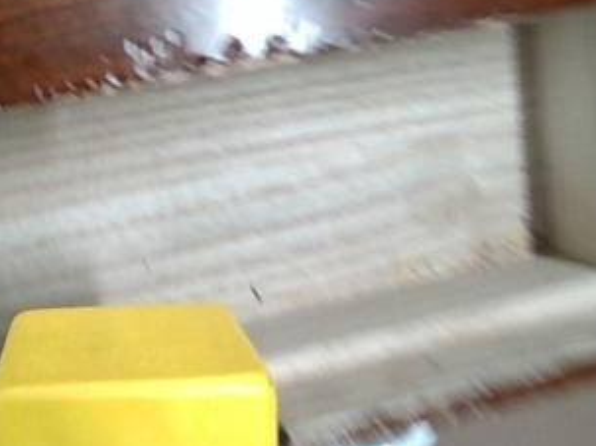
Camera distance of the spot at pixel (44, 297)? I need it in centimetres. Round it. Just the number. 25
Camera distance of the spot at pixel (364, 209)? I need it in centimetres. Round it. Just the number. 28
Camera distance of the spot at pixel (439, 411)? I need it in centimetres. Round it. Just the number. 23
Camera distance of the spot at pixel (215, 95)? I need it in centimetres. Round it. Just the number. 26
Camera distance of the spot at pixel (583, 28)? I need it in centimetres. Round it. Just the number. 27
Camera distance of the spot at pixel (229, 372)? I need it in centimetres. Round it. Just the number. 14
Give me the range from the camera to the spot at pixel (87, 4). I need it in centimetres. Round it. Just the number. 16
Can you measure the spot at pixel (44, 297) to the spot at pixel (583, 28)? I need it in centimetres. Round it. Just the number. 20
